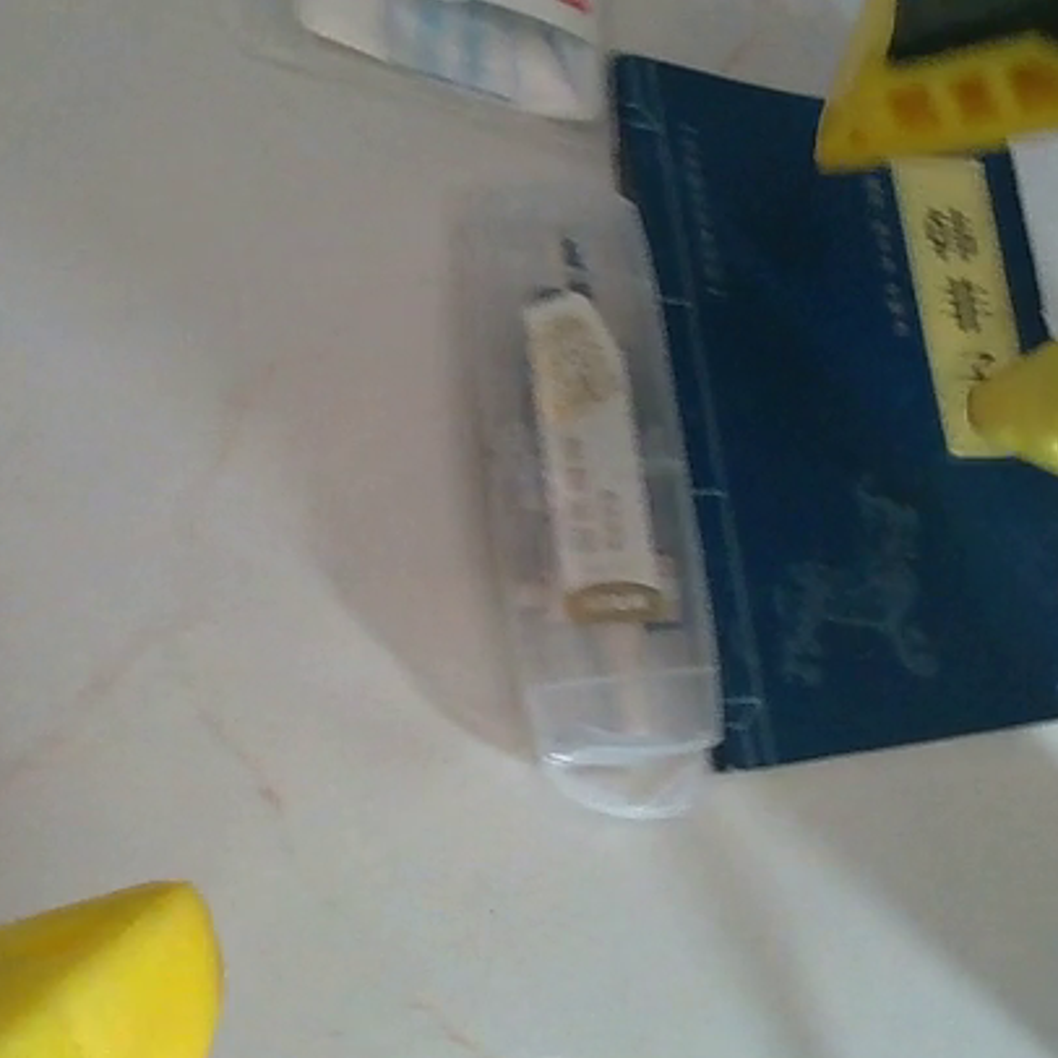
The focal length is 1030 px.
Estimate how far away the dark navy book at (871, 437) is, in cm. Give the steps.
Actual size ≈ 18.1 cm
Opposite edges: (816, 98), (921, 741)
Size in the image = √((921 − 816)² + (741 − 98)²) = 652 px
Depth = focal length × actual size ÷ size in the image = 1030 × 18.1 ÷ 652 = 28.6 cm
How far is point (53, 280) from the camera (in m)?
0.186
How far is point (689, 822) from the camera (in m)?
0.225
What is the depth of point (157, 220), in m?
0.198
